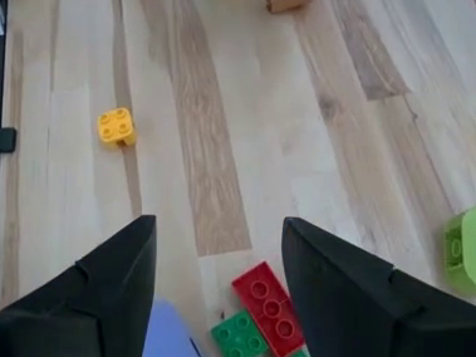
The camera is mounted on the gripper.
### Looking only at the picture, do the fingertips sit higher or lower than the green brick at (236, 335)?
In the picture, the fingertips appear higher than the green brick at (236, 335).

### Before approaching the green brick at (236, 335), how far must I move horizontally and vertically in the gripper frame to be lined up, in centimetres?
It's 2.9 centimetres right and 17.0 centimetres down in the gripper's frame.

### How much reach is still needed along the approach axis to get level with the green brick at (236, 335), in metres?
0.141 metres from the fingertips.

